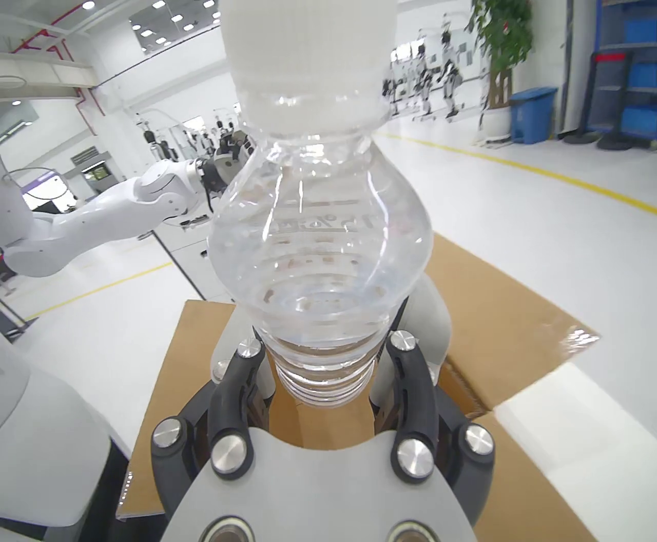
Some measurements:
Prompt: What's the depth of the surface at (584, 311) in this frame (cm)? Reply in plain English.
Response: 106.7 cm.

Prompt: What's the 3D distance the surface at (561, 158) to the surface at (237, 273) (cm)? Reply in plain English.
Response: My estimate is 323.8 cm.

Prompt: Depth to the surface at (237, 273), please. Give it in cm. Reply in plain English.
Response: The surface at (237, 273) sits about 8.2 cm away.

